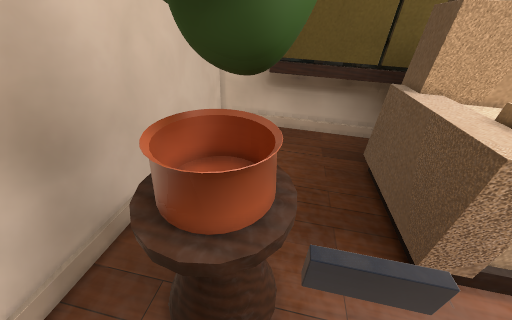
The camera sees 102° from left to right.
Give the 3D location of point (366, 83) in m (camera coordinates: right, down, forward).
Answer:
(0.861, -0.596, 1.621)

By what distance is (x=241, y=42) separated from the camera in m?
0.281

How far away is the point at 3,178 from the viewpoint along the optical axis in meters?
0.502

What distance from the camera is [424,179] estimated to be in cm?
76.7

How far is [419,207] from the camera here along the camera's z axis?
771mm

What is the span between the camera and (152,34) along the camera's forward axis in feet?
3.038

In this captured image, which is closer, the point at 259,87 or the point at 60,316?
the point at 60,316

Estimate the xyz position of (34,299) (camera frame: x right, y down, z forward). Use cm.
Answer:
(-63.0, 39.7, 59.1)

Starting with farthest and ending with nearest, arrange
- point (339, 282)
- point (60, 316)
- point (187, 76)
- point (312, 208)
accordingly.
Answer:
point (187, 76) > point (312, 208) > point (60, 316) > point (339, 282)

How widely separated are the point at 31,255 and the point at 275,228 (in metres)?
0.710

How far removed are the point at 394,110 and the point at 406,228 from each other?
59.0 cm

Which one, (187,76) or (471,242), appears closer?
(471,242)

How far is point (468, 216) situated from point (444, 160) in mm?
185

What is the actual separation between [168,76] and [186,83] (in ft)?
0.640

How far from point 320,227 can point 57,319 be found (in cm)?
97.7

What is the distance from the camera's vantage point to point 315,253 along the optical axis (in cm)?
28.2

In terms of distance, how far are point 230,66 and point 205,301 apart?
0.553m

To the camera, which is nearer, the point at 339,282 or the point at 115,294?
the point at 339,282

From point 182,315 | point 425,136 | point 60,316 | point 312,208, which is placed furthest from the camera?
point 312,208

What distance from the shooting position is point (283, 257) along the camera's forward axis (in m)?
0.834

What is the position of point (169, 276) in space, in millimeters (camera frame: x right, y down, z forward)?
(-312, 420, 749)

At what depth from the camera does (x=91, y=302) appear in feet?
2.196

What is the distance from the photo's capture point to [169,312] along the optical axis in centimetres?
65.7
